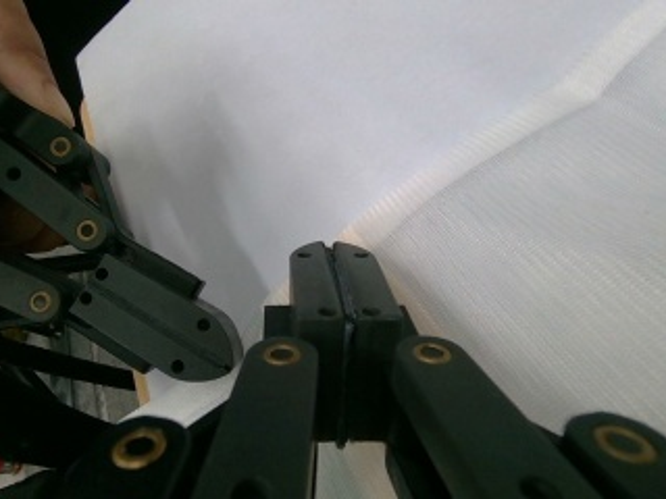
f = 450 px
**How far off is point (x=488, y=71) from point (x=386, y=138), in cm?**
3.2

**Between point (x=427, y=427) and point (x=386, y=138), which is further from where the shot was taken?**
point (x=386, y=138)

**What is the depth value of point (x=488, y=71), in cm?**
12.8

